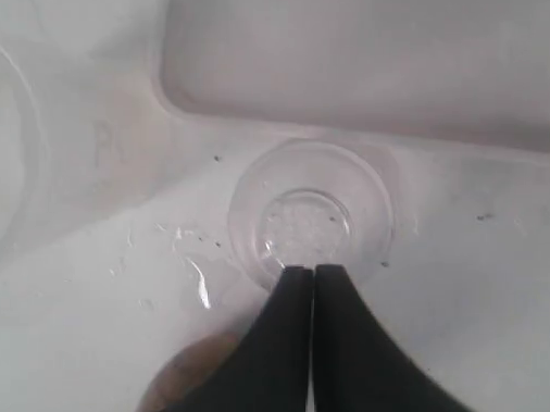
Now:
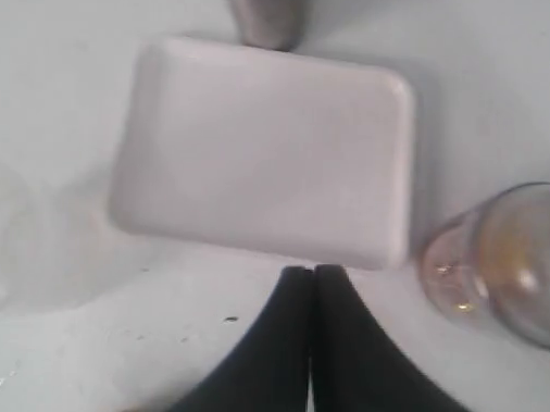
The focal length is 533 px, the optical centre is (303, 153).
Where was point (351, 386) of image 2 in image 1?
on the gripper
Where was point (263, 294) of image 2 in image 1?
[382, 187]
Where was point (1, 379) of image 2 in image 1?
[57, 298]
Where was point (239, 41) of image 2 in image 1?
out of view
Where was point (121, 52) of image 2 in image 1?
out of view
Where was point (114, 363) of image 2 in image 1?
[192, 278]
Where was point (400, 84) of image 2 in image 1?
out of view
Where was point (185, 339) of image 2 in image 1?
[280, 248]
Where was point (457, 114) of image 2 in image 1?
out of view
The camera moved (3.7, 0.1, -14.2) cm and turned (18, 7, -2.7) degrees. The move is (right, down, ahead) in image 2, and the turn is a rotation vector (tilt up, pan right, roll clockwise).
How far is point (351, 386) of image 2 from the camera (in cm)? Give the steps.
Match in image 1: it moves with the camera, so can't triangulate
Depth ≈ 7.2 cm
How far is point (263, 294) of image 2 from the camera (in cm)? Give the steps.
Match in image 1: (382, 187)
Lens distortion: small
Without the rotation = (382, 187) rotated by (-18, -7, 2.7) degrees = (313, 366)
Parallax in y = 366 - 294 = 72 px
Pixels from centre = 366 - 153 = 213 px
Depth = (focal length * move down - pixels from centre * move ahead) / parallax = (533 * 0.1 - 213 * (-14.2)) / 72 = (53.3 - (-3024.6)) / 72 = 3077.9 / 72 = 42.7 cm
